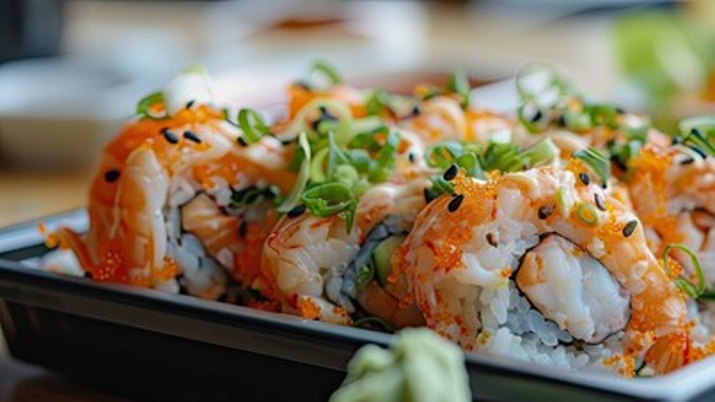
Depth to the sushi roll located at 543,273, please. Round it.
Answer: 38 centimeters
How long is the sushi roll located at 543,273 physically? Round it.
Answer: 5 centimeters
